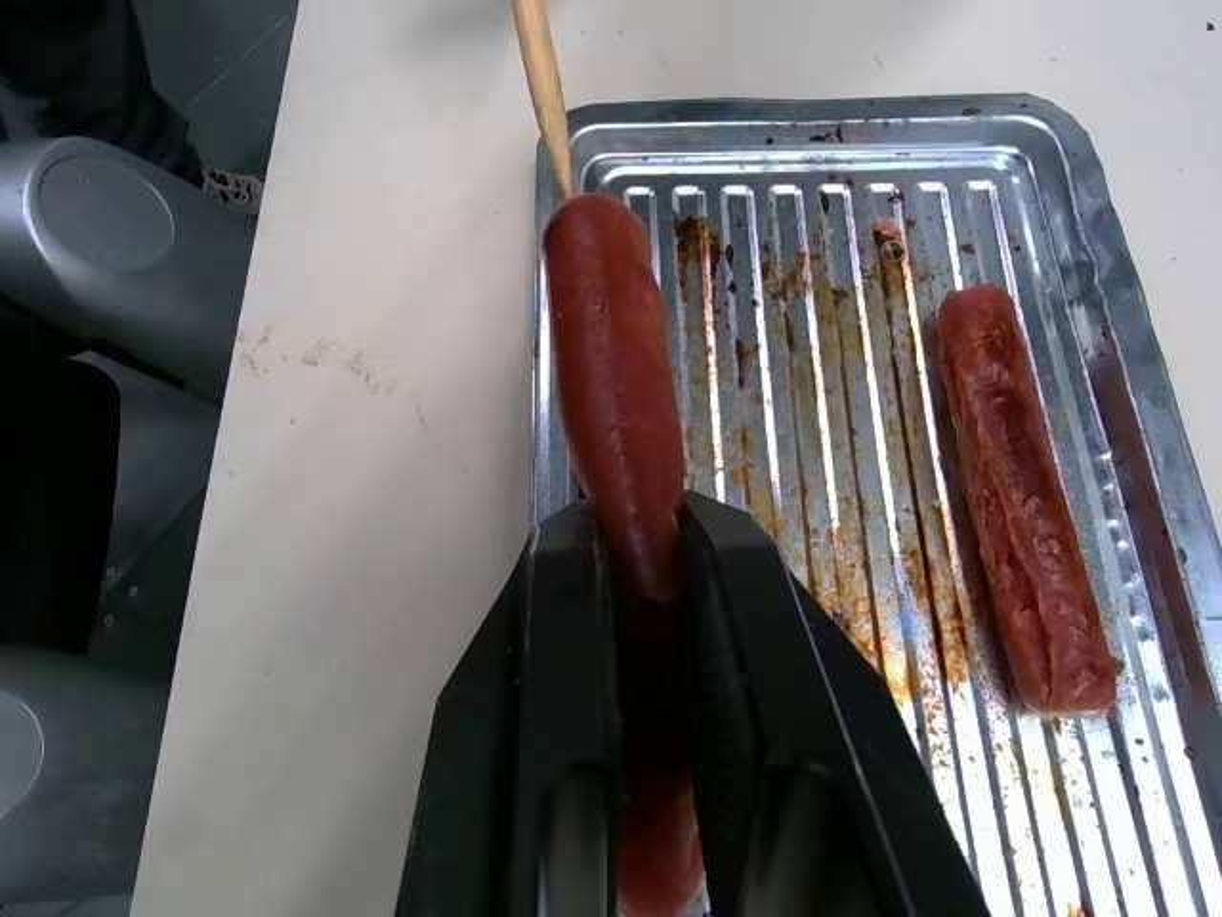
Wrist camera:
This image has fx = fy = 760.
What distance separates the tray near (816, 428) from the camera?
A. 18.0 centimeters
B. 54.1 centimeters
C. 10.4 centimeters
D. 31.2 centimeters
A
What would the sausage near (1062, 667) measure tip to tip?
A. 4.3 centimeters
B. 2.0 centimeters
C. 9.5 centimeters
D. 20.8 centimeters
C
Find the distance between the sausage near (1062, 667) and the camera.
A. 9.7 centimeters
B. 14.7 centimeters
B
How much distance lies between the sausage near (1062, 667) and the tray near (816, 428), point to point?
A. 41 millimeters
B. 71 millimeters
B
